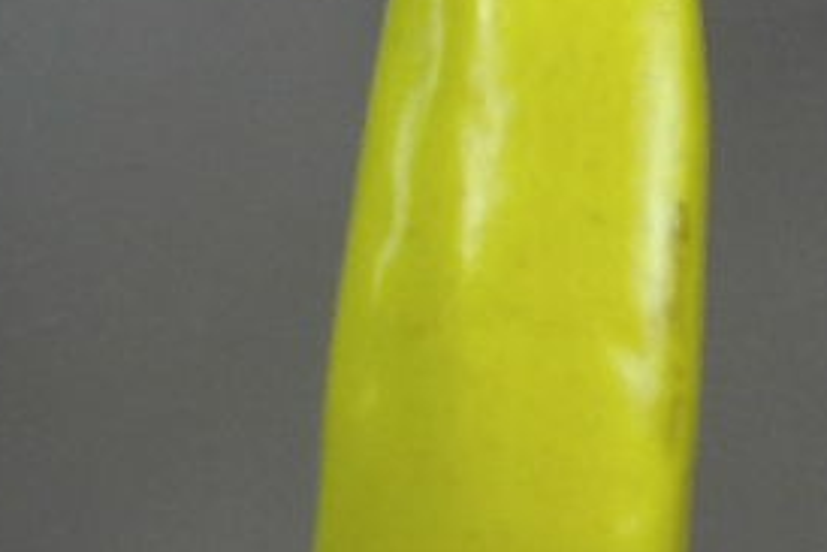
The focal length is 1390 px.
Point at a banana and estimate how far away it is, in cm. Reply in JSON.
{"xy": [517, 315], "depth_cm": 12.2}
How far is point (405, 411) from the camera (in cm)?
12.4
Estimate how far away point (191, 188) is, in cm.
49.1
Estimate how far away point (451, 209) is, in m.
0.126
